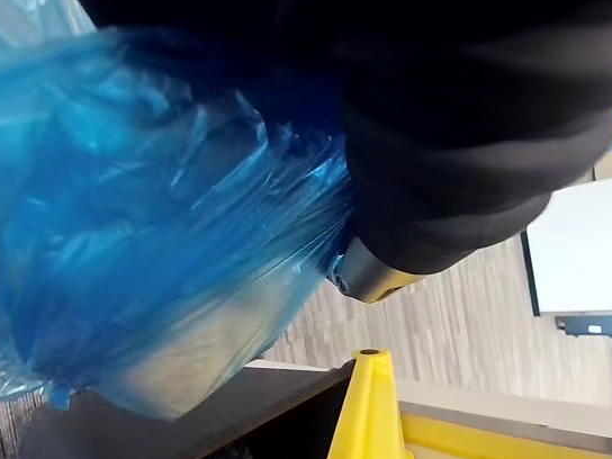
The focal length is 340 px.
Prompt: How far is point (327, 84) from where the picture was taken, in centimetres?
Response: 9.0 centimetres

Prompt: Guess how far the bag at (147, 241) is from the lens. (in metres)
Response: 0.098 metres

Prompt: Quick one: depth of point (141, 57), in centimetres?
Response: 9.0 centimetres

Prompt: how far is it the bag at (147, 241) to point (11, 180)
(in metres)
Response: 0.047 metres

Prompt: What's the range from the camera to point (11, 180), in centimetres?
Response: 10.6 centimetres

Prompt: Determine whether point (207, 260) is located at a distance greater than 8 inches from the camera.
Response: No

